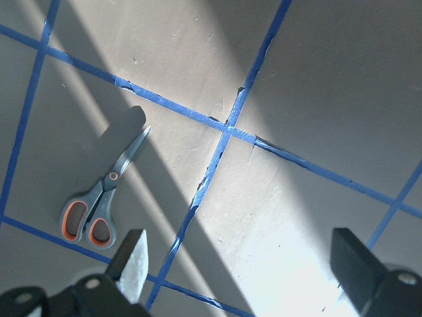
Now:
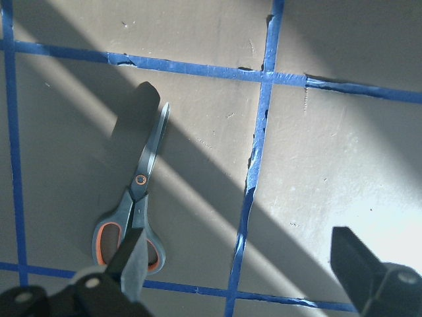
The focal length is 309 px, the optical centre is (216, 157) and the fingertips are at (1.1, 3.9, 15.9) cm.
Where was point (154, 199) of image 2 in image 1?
[119, 192]
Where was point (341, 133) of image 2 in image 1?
[270, 185]
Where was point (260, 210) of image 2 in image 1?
[198, 224]
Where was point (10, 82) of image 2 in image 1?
[35, 74]
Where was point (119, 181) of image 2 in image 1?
[96, 172]
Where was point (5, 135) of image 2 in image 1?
[18, 112]
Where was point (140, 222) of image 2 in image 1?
[104, 207]
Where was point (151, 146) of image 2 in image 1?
[129, 153]
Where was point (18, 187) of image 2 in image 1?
[16, 154]
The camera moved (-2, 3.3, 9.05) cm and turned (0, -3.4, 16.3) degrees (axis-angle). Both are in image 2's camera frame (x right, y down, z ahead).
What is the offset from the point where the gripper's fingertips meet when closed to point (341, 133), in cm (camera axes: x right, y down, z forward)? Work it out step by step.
Same point in image 1: (270, 185)
Lens distortion: small
Without the rotation = (270, 185) rotated by (0, 3.4, -16.3) degrees = (295, 166)
Disparity in x = 295 − 341 = -46 px
Pixels from centre = 295 − 216 = 79 px
Depth = (focal length × move right − pixels from centre × move ahead) ÷ disparity = (309 × (-2) − 79 × 9.05) ÷ (-46) = (-618 − 714.95) ÷ (-46) = -1332.95 ÷ (-46) = 29.0 cm
Right of the camera = (x − centre x) × depth ÷ focal length = (341 − 216) × 29.0 ÷ 309 = 11.7 cm
Down from the camera = (y − centre y) × depth ÷ focal length = (133 − 157) × 29.0 ÷ 309 = -2.3 cm
From the fingertips = (right, down, depth) − fingertips = (11.7, -2.3, 29.0) − (1.1, 3.9, 15.9) = (10.6, -6.2, 13.1) cm
If I closed now, would that point be between the fingertips? no
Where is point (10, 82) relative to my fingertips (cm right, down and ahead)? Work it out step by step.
Same point in image 1: (35, 74)
Lens distortion: small
Without the rotation = (35, 74) rotated by (0, 3.4, -16.3) degrees = (43, 127)
Disparity in y = 127 − 82 = 45 px
Pixels from centre = 127 − 157 = -30 px
Depth = (focal length × move down − pixels from centre × move ahead) ÷ disparity = (309 × 3.3 − (-30) × 9.05) ÷ 45 = (1019.7 − (-271.5)) ÷ 45 = 1291.2 ÷ 45 = 28.7 cm
Right of the camera = (x − centre x) × depth ÷ focal length = (10 − 216) × 28.7 ÷ 309 = -19.1 cm
Down from the camera = (y − centre y) × depth ÷ focal length = (82 − 157) × 28.7 ÷ 309 = -7.0 cm
From the fingertips = (right, down, depth) − fingertips = (-19.1, -7.0, 28.7) − (1.1, 3.9, 15.9) = (-20.2, -10.9, 12.8) cm
If I closed now, would that point be between the fingertips? no
